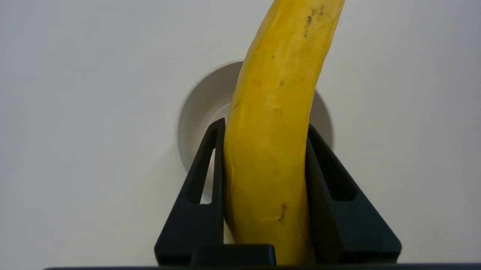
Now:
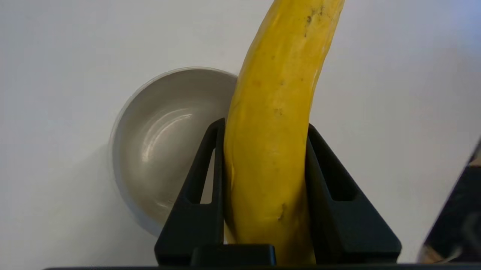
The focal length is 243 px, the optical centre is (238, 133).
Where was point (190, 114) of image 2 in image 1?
hidden
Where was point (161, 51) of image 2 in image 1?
[211, 55]
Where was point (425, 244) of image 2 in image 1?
out of view
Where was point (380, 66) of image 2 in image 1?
[457, 14]
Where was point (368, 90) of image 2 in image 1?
[444, 45]
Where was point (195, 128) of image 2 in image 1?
hidden
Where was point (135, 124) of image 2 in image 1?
[197, 119]
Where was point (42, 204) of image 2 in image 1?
[139, 192]
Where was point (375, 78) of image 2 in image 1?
[453, 30]
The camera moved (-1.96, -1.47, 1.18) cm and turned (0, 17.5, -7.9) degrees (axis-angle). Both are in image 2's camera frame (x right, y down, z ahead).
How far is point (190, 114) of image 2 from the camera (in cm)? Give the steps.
Same point in image 1: hidden, so can't triangulate
Estimated depth ≈ 21.3 cm
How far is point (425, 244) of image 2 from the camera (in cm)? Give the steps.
Same point in image 1: out of view, so can't triangulate
Estimated depth ≈ 31.1 cm
